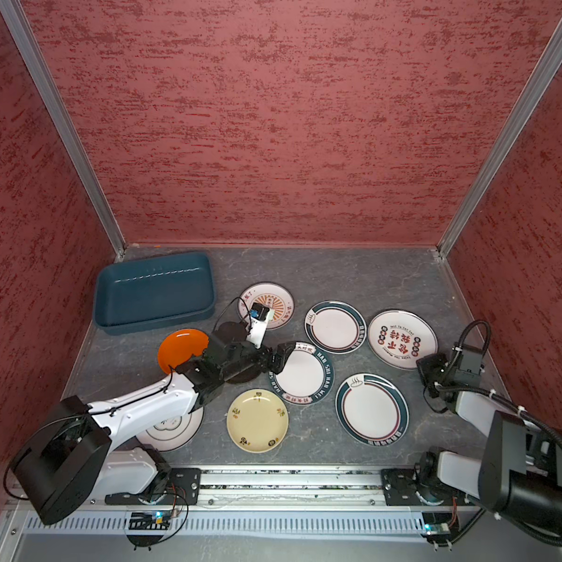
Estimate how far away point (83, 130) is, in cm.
95.3
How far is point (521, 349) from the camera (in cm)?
90.3
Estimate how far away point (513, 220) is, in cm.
94.5
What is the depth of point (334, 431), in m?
0.84
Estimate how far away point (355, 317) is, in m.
1.04
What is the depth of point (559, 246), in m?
0.79
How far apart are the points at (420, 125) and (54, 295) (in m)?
1.09
